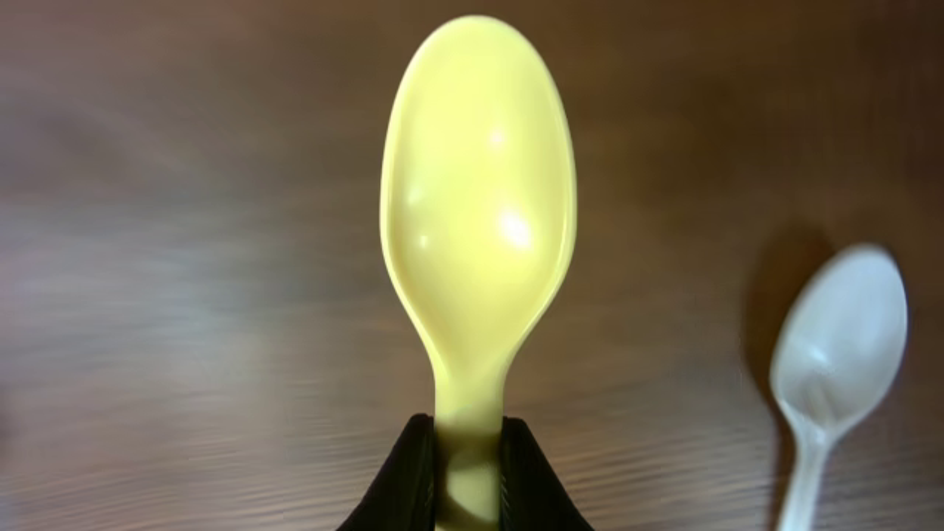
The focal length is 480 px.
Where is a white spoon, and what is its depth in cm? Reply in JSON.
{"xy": [841, 347], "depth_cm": 14.9}
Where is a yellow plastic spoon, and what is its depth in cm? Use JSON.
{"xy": [480, 185], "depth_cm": 10.5}
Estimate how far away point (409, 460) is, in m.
0.07
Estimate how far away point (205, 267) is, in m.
0.17
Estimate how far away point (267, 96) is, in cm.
16.7
